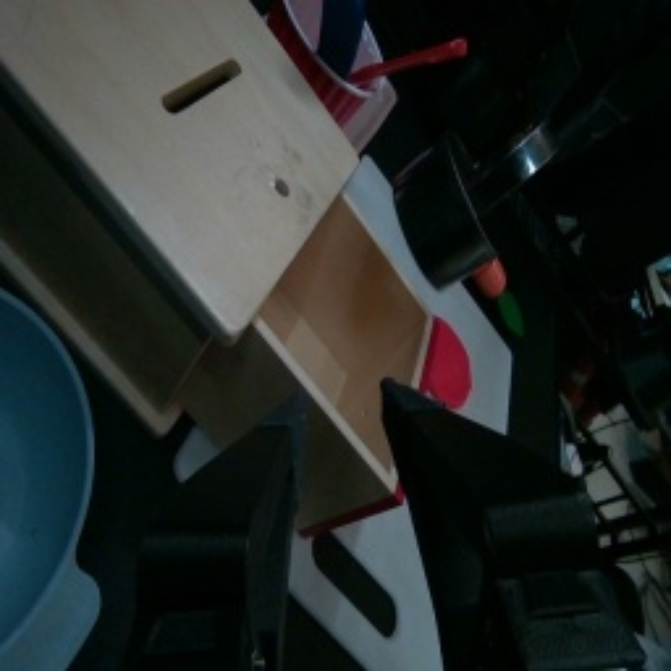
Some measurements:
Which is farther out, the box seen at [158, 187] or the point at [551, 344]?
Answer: point at [551, 344]
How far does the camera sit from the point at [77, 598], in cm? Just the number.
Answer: 15
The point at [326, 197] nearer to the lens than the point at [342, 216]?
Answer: Yes.
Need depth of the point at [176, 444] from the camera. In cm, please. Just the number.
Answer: 24
